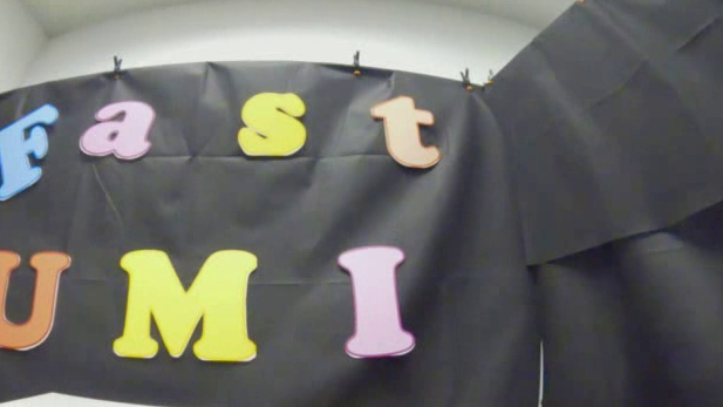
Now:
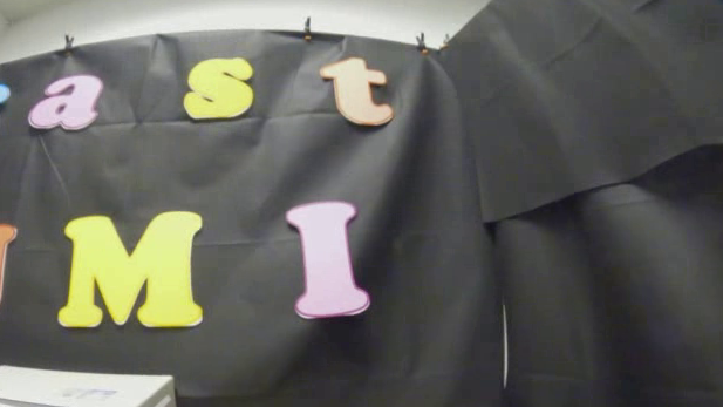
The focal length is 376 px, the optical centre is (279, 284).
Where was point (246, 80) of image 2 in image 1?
[299, 117]
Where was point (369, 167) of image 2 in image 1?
[418, 209]
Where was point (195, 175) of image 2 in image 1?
[250, 213]
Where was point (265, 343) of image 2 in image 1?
[316, 379]
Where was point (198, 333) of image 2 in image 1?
[252, 368]
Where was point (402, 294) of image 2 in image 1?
[446, 335]
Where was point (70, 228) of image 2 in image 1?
[126, 260]
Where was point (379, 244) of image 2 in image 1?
[425, 287]
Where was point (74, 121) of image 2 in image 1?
[127, 150]
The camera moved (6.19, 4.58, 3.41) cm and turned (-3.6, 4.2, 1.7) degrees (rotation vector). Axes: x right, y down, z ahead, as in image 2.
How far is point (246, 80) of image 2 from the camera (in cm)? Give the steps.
In image 1: (299, 117)
Lens distortion: too large to triangulate
Depth ≈ 89.7 cm
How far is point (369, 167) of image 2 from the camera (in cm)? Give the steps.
In image 1: (418, 209)
Lens distortion: too large to triangulate
Depth ≈ 85.5 cm
